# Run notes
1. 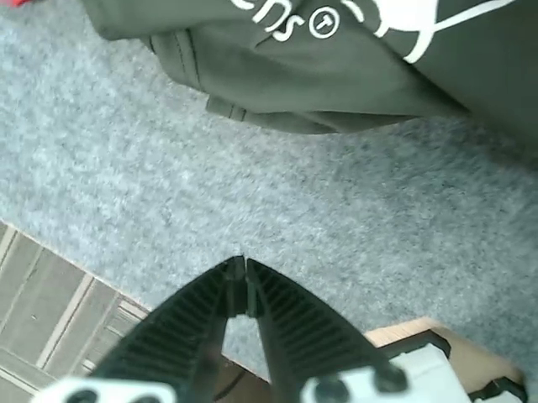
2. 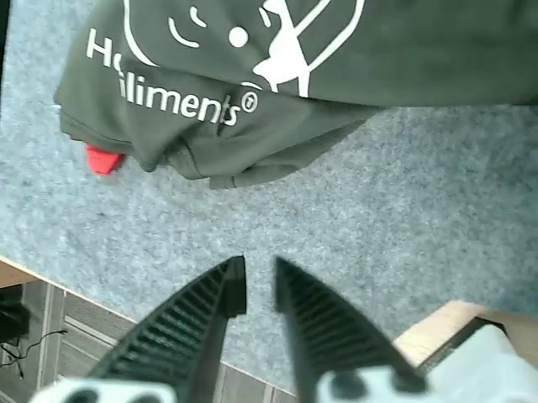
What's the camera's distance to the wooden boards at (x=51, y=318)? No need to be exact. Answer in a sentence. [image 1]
That's 0.97m.
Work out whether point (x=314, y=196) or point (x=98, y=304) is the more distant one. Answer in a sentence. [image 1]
It's point (x=98, y=304).
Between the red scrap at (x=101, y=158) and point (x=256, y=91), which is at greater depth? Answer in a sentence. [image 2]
The red scrap at (x=101, y=158) is further.
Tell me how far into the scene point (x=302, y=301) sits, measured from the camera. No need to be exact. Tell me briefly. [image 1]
Roughly 0.11m.
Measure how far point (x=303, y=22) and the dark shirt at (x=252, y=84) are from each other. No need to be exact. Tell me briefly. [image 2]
roughly 0.04m
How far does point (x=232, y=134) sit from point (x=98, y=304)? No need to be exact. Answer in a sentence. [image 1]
It's about 0.90m.
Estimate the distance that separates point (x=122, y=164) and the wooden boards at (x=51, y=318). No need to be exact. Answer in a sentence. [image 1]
My estimate is 0.95m.
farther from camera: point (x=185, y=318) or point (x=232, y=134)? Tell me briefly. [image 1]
Point (x=232, y=134).
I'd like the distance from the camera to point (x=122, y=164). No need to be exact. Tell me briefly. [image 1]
About 0.20m from the camera.
